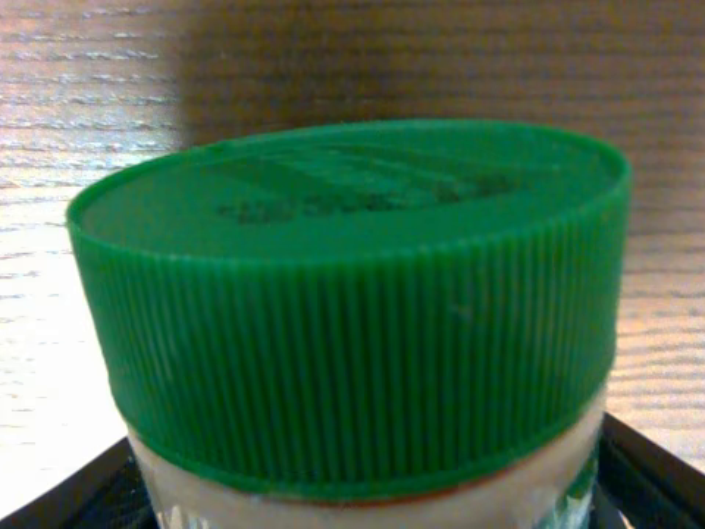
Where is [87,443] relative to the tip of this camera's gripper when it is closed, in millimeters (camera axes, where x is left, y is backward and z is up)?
(67, -24, -10)

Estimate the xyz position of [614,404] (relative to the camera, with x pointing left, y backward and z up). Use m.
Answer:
(-0.071, -0.127, -0.038)

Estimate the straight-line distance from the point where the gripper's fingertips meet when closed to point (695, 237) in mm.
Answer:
89

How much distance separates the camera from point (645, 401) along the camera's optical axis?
127 millimetres

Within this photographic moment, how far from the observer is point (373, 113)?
0.301ft

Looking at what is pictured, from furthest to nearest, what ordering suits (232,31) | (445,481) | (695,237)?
1. (695,237)
2. (232,31)
3. (445,481)

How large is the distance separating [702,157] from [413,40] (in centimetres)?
6.8

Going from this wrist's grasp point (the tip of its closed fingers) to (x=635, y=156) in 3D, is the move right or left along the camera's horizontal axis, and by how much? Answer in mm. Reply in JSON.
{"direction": "right", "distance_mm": 58}

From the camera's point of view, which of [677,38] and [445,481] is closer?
[445,481]

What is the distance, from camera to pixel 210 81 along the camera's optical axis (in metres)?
0.088

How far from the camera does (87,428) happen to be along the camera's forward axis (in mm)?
117

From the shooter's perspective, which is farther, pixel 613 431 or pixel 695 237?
pixel 695 237

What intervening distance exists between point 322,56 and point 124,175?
43 millimetres

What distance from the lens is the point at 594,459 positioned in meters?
0.073

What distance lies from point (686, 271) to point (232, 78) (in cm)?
11.0

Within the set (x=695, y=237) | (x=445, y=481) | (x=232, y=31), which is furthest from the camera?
(x=695, y=237)

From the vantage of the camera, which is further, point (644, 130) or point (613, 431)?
point (644, 130)

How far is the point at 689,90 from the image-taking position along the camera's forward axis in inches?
3.71

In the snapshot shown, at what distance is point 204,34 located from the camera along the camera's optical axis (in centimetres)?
8.4

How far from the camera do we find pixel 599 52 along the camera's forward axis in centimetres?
9.0

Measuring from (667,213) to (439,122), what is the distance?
57 mm

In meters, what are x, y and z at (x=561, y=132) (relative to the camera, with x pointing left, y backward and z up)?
(-0.043, -0.096, 0.027)

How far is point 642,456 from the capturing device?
6.5cm

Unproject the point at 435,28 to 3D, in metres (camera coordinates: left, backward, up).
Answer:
(-0.015, -0.086, 0.043)

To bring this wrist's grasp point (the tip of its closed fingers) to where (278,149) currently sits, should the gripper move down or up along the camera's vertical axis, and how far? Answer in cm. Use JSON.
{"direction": "up", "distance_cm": 5.6}

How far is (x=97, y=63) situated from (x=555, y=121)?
8.7 cm

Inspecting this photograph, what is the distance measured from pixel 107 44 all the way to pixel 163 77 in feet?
0.034
